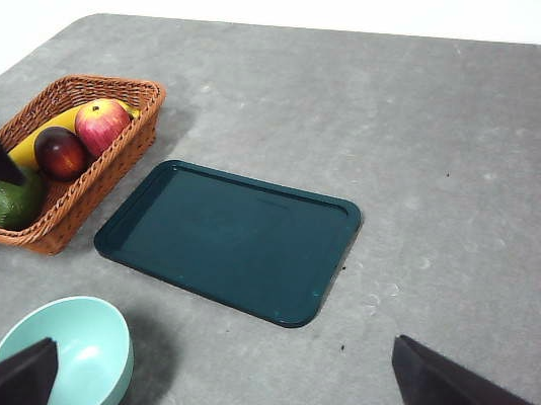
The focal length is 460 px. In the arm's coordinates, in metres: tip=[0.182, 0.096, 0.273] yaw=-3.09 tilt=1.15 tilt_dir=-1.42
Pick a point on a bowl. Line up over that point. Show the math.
Bowl: at (89, 331)
Spot straight below the gripper: below the picture
Gap right in the picture: about -0.179 m
Gap up in the picture: about 0.171 m
Picture right, in the arm's axes = (cos(yaw), sin(yaw)) = (cos(-3.09), sin(-3.09)) = (-0.999, -0.052)
Picture up, in the arm's axes = (-sin(yaw), cos(yaw)) = (0.052, -0.999)
Move = gap right * picture right + gap up * picture up = -0.179 * (-0.999, -0.052) + 0.171 * (0.052, -0.999) = (0.188, -0.162) m
Target = tip + move = (0.182, 0.096) + (0.188, -0.162) = (0.370, -0.066) m
Distance to move = sqrt(0.188^2 + (-0.162)^2) = 0.248 m
Lined up to begin with (within 0.02 m)? 0.248 >= 0.02, so no
